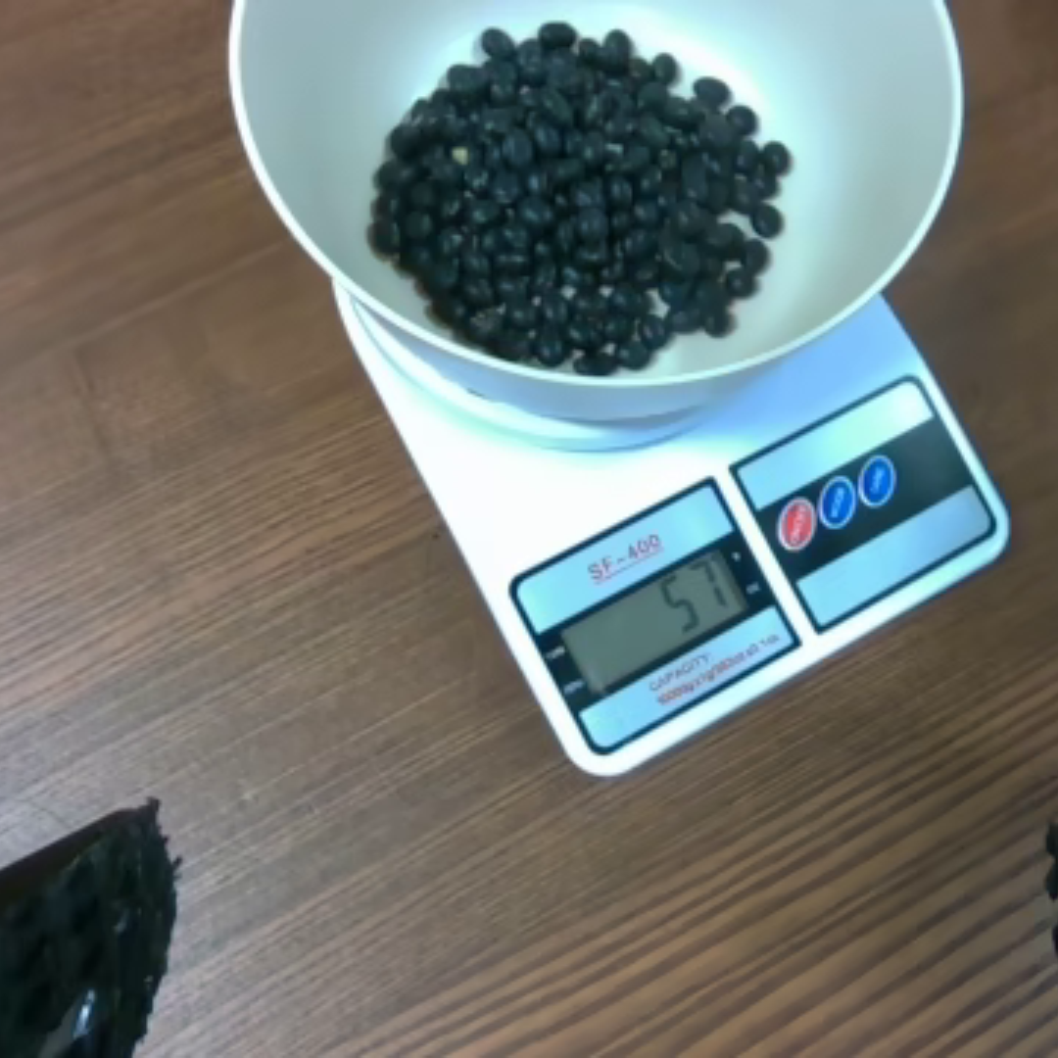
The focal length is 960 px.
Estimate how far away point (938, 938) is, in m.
0.276
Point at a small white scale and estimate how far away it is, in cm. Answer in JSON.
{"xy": [697, 545], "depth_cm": 27.6}
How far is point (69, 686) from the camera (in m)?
0.269
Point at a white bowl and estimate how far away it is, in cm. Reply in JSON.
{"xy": [841, 69], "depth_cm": 26.3}
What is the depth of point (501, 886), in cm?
26.8
